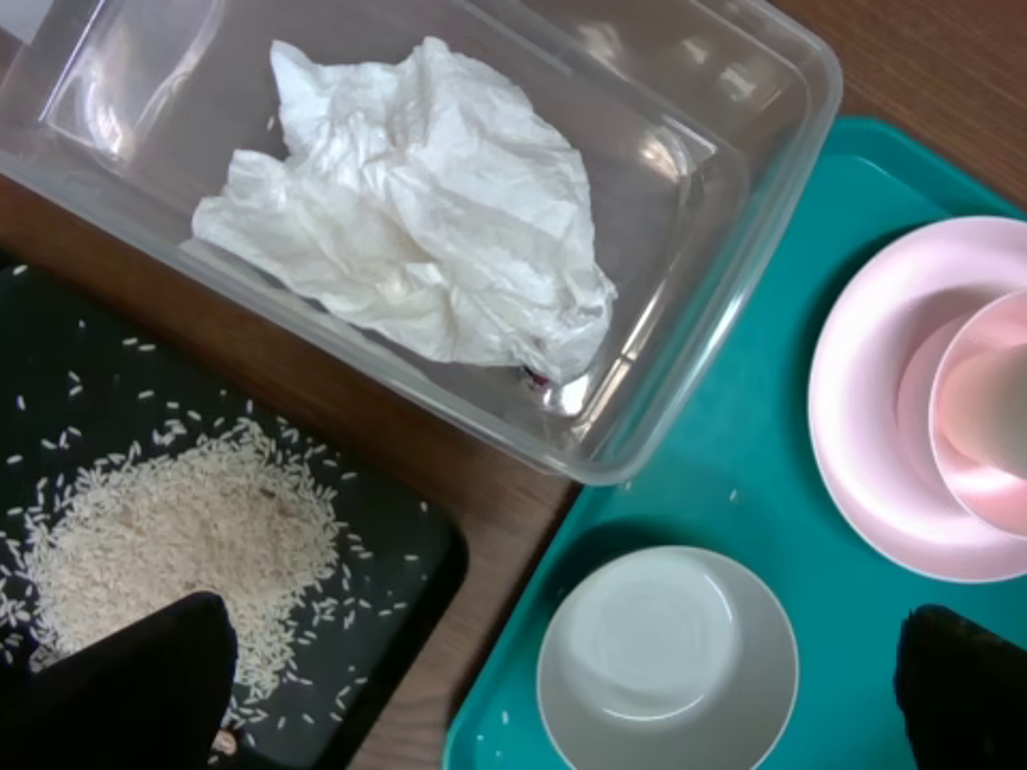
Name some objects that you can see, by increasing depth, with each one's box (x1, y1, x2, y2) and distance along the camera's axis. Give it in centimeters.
- crumpled white tissue: [193, 38, 616, 381]; 28.8 cm
- white rice pile: [24, 419, 340, 702]; 33.5 cm
- white bowl: [537, 548, 798, 770]; 35.9 cm

